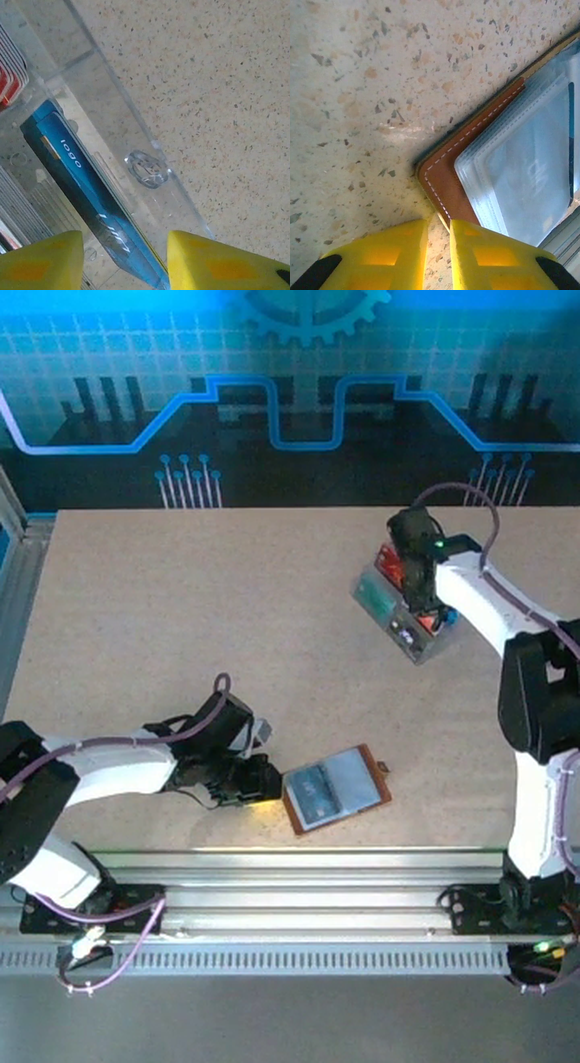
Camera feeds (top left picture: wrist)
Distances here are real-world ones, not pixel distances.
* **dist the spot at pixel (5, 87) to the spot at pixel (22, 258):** 5 cm.
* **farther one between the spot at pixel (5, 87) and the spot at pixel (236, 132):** The spot at pixel (236, 132).
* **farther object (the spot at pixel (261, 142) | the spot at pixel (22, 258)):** The spot at pixel (261, 142).
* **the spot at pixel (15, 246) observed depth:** 10 cm.
